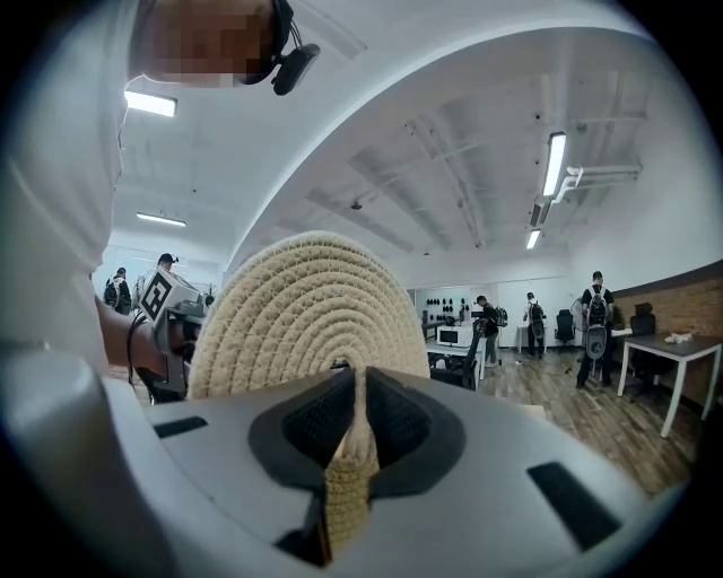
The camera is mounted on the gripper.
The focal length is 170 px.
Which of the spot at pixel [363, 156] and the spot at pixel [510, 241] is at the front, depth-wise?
The spot at pixel [363, 156].
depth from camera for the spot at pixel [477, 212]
10.9 feet.
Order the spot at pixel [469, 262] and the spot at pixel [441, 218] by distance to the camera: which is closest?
The spot at pixel [441, 218].
